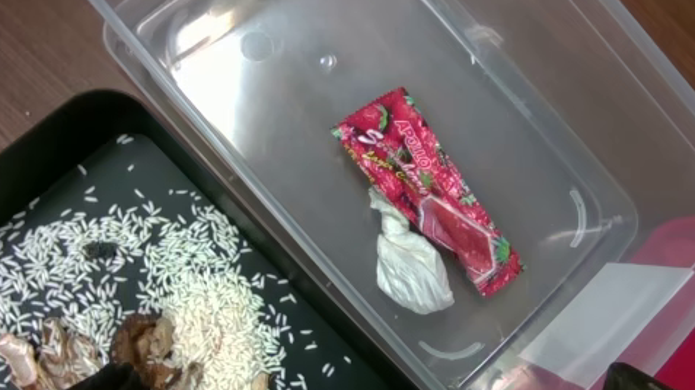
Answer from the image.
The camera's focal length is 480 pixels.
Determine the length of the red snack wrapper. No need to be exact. 13 cm
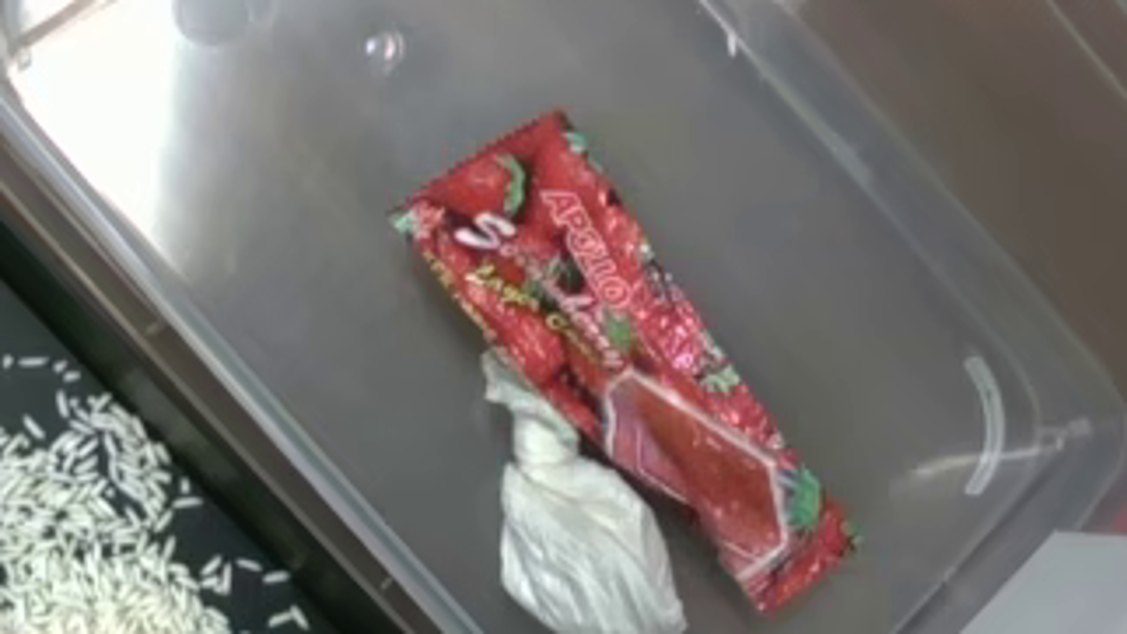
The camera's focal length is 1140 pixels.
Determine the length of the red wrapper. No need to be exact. 13 cm
